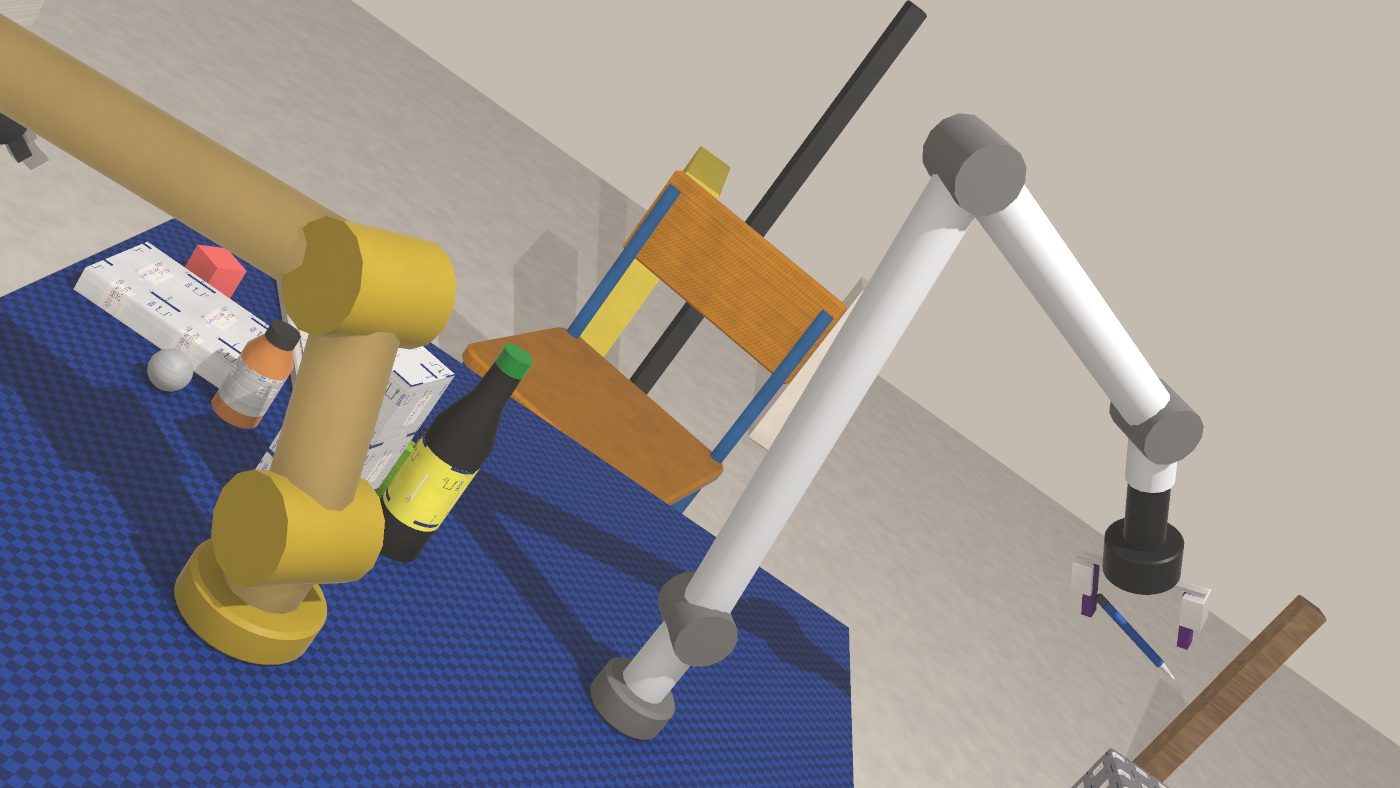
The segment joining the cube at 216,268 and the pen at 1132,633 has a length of 1.0 m.
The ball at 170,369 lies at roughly 1.3 m from the camera.
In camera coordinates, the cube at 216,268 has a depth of 1.5 m.
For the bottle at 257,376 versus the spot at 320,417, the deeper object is the bottle at 257,376.
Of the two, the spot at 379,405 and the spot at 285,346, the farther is the spot at 285,346.
